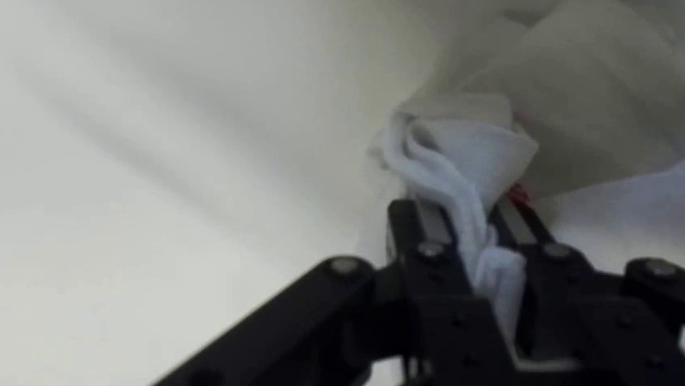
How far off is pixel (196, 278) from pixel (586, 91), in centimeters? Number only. 13.9
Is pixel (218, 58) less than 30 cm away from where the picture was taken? yes
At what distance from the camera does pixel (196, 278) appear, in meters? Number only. 0.209
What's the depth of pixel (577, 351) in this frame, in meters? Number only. 0.103
